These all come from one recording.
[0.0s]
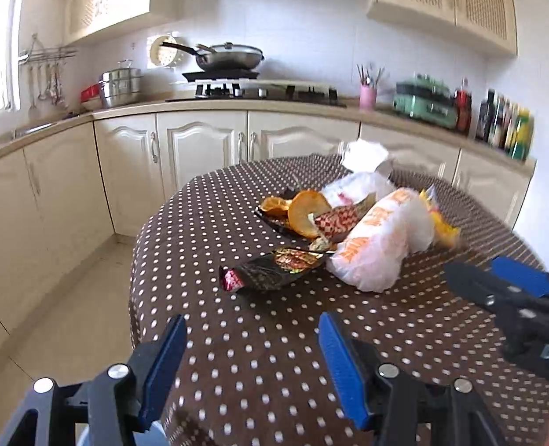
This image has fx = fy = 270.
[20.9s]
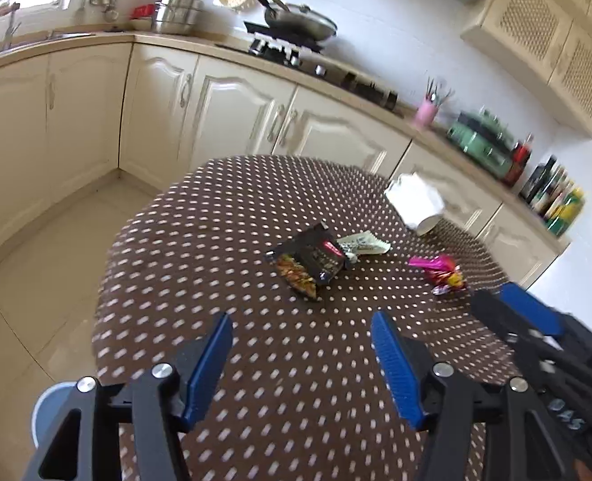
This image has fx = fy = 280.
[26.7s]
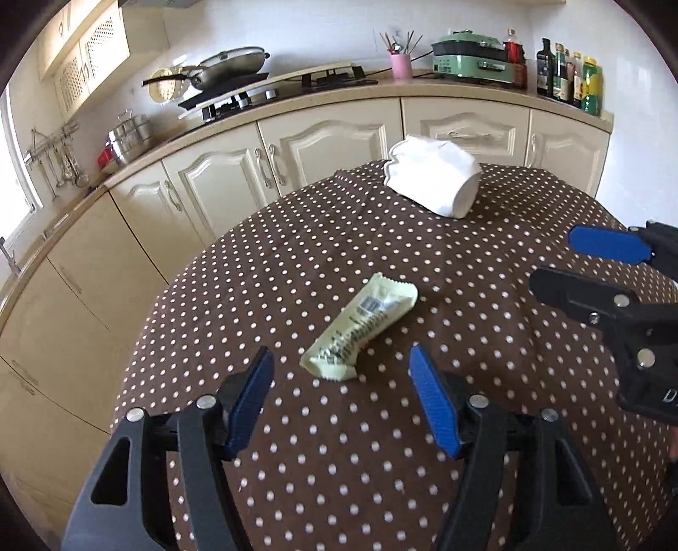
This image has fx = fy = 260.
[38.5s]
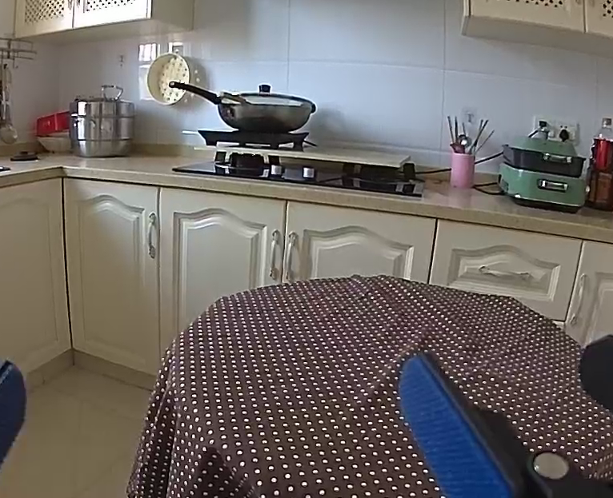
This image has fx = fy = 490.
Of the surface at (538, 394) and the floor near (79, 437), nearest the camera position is the surface at (538, 394).
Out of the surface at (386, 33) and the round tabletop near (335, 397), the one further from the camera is the surface at (386, 33).
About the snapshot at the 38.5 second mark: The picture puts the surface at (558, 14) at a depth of 1225 millimeters.
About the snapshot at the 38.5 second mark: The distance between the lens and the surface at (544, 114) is 1578 millimeters.
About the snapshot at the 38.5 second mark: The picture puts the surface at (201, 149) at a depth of 1970 millimeters.
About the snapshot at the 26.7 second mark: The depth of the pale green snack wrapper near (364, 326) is 146 millimeters.
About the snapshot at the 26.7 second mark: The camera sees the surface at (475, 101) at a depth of 517 millimeters.
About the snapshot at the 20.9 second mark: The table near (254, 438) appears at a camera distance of 120 millimeters.
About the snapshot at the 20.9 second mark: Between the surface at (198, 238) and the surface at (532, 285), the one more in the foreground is the surface at (198, 238).
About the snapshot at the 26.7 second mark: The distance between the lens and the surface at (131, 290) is 941 millimeters.
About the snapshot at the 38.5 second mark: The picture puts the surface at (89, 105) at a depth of 1762 millimeters.
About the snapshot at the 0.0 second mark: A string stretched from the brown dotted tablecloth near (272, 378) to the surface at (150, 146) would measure 1186 millimeters.
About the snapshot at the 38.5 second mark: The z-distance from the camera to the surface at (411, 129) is 1728 millimeters.
